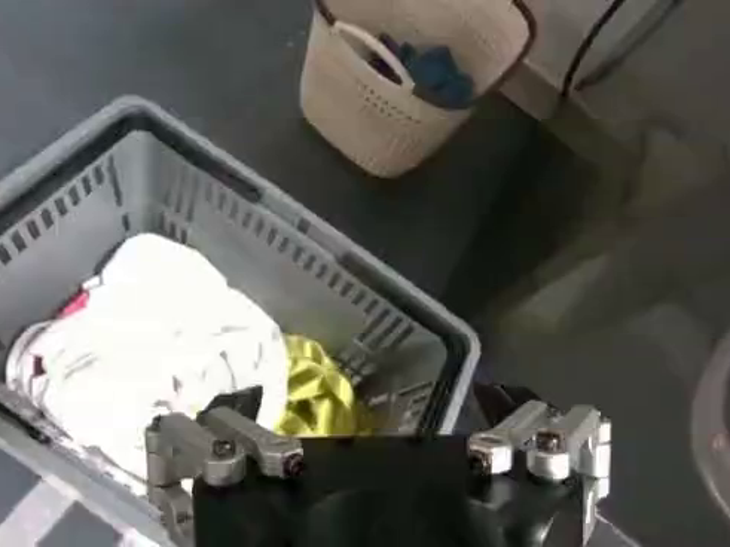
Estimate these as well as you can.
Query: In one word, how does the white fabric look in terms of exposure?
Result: Overexposed
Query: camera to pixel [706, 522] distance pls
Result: ~18.4 in
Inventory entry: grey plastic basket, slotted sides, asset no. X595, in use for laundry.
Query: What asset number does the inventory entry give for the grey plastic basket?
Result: The asset number given for the grey plastic basket is X595.
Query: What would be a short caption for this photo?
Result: Robot gripper above a laundry basket
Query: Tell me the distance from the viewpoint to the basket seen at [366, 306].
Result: ~20.2 in
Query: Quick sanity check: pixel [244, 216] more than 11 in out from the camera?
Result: yes
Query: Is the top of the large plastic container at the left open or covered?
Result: Open at the top
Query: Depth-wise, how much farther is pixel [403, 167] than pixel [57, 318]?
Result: ~13.3 in
